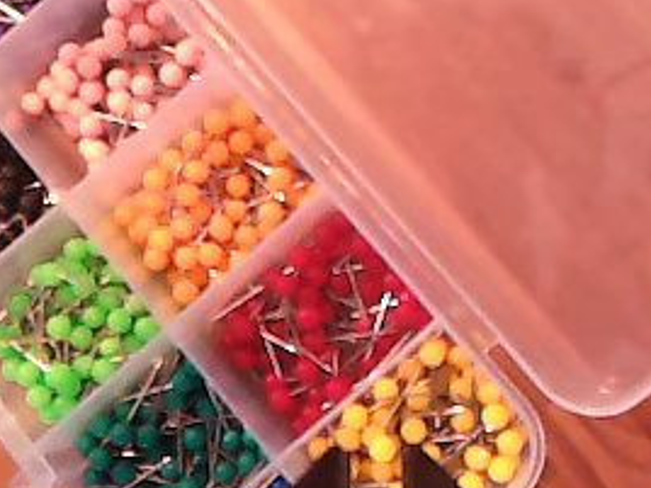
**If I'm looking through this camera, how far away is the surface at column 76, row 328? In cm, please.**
around 17.4 cm

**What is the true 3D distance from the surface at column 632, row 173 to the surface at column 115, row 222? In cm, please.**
around 8.1 cm

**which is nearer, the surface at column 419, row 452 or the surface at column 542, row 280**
the surface at column 419, row 452

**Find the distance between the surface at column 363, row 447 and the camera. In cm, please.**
around 16.6 cm

